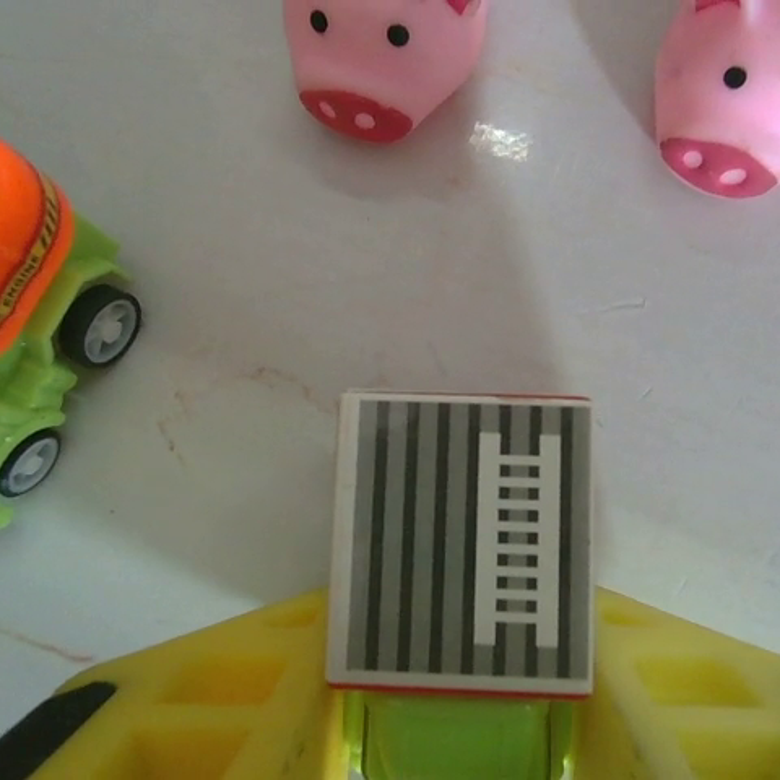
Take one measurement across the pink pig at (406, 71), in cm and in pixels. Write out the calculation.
Real size ≈ 2.7 cm
Opposite edges: (294, 71), (470, 71)
Apparent size = 470 - 294 = 176 px
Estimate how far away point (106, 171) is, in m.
0.108
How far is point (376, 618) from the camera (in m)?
0.061
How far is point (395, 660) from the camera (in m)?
0.061
